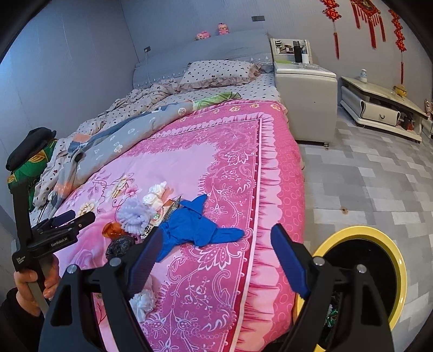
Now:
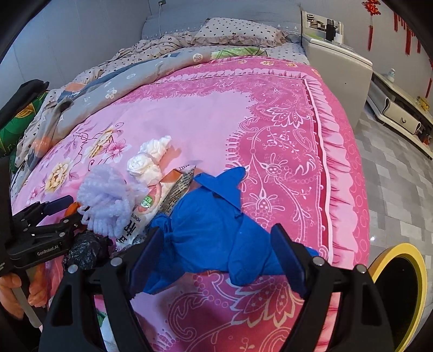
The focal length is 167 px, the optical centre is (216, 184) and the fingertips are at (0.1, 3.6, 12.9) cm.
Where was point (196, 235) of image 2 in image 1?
[178, 225]
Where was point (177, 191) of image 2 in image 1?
[171, 210]
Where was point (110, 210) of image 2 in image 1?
[137, 220]
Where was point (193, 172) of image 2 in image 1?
[179, 200]
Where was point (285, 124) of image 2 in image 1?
[236, 163]
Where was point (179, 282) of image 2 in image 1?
[173, 251]
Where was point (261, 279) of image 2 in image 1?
[212, 245]
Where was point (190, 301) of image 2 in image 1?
[179, 261]
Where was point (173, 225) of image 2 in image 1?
[169, 224]
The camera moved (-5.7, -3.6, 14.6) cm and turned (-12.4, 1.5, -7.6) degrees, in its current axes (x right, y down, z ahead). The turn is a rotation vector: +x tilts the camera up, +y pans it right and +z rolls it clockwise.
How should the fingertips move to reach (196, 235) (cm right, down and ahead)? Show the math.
Same point in image 1: (178, 225)
Lens distortion: small
With the camera's turn undone = (178, 225) rotated by (12.4, -1.5, 7.6) degrees = (172, 183)
Shift in y = 183 - 235 = -52 px
Pixels from centre = 183 - 184 = -1 px
Depth = (focal length * move down - pixels from centre * move ahead) / shift = (167 * (-3.6) - (-1) * 14.6) / (-52) = (-601.2 - (-14.6)) / (-52) = -586.6 / (-52) = 11.3 cm
Right of the camera ≈ -1.4 cm
Down from the camera ≈ 3.6 cm
Offset = (right, down, depth) - fingertips = (-1.4, 3.6, 11.3) - (0.1, 3.6, 12.9) = (-1.5, 0.0, -1.6) cm
Between the fingers? yes
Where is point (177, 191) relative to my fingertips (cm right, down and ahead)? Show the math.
Same point in image 1: (171, 210)
Lens distortion: too large to triangulate
Depth by eye ≈ 15.8 cm
Right of the camera = (x - centre x) * depth / focal length = (177 - 216) * 15.8 / 167 = -3.7 cm
Down from the camera = (y - centre y) * depth / focal length = (191 - 184) * 15.8 / 167 = 0.7 cm
Offset = (right, down, depth) - fingertips = (-3.7, 0.7, 15.8) - (0.1, 3.6, 12.9) = (-3.8, -2.9, 2.9) cm
Between the fingers? no
